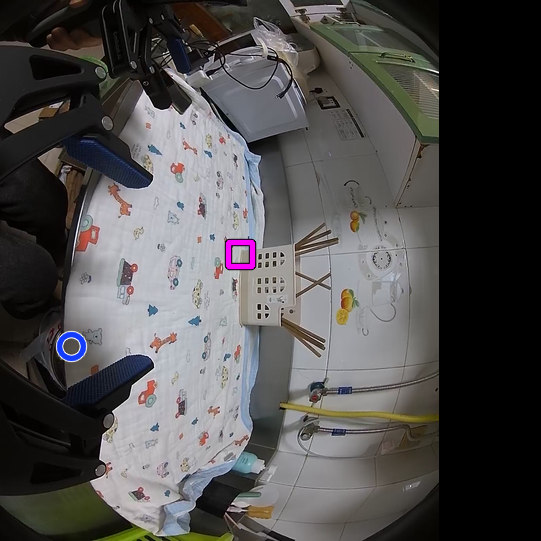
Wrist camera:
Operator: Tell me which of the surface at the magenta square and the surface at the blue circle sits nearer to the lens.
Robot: surface at the blue circle
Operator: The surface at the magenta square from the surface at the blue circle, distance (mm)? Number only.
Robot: 440
